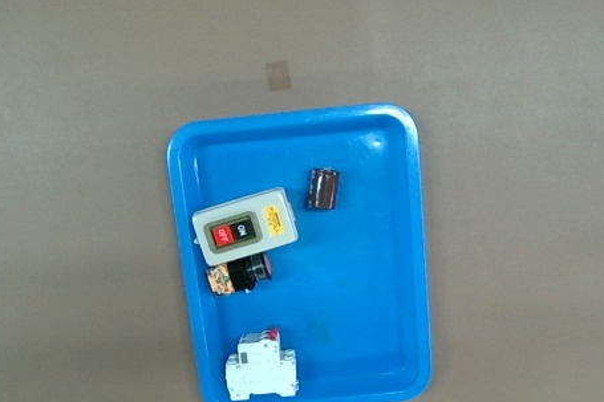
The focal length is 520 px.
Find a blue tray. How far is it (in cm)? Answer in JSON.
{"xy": [347, 293], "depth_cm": 59.6}
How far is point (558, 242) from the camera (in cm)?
58.9
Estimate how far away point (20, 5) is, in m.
0.532
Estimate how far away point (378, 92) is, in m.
0.555
